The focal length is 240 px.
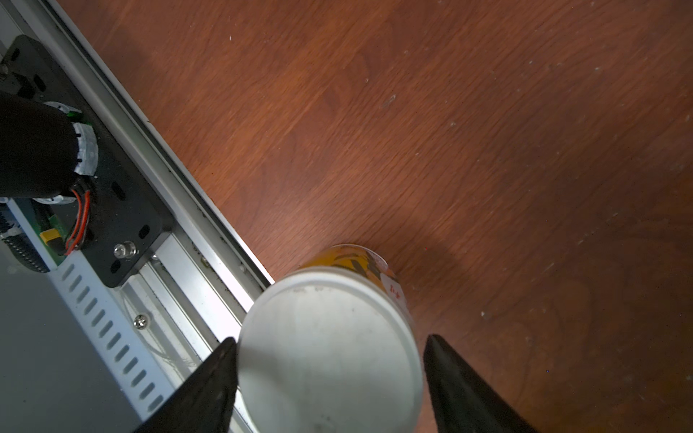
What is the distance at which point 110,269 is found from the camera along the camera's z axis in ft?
0.590

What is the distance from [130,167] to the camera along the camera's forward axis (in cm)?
17.8

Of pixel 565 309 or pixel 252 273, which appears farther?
pixel 252 273

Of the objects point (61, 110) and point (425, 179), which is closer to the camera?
point (425, 179)

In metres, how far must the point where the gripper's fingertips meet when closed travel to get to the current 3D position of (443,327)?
0.084

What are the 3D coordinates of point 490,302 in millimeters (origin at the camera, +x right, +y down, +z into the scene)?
(90, 49, 138)

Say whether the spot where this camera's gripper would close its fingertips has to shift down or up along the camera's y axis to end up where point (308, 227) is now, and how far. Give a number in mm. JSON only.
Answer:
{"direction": "up", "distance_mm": 40}

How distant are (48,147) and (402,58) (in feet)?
0.751

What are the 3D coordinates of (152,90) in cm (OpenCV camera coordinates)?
(-13.7, -8.6, 18.6)

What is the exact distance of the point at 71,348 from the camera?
0.647 ft

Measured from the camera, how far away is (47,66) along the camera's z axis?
0.183 meters

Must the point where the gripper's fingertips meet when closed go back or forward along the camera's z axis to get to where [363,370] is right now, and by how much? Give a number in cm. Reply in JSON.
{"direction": "back", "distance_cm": 1.7}

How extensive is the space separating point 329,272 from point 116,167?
0.618 ft

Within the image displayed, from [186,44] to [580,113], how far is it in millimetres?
254

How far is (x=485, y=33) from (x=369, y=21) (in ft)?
0.221

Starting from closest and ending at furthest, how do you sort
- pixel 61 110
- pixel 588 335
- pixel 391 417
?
pixel 391 417, pixel 588 335, pixel 61 110

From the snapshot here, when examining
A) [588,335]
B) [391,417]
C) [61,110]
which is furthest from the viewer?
[61,110]

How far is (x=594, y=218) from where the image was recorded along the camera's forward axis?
0.128m

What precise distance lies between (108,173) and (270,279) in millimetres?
140

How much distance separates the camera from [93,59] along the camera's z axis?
7.86 inches

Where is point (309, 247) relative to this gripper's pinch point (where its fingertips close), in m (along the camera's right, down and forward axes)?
(-0.014, -0.028, 0.066)

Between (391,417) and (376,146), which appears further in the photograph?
(376,146)

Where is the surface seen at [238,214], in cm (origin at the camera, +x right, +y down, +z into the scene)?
(-6.6, 0.2, 17.1)

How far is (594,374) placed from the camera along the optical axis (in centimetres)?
12.8

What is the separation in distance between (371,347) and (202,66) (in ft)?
0.660

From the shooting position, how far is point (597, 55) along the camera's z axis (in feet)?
0.418

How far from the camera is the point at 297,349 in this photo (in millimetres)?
81
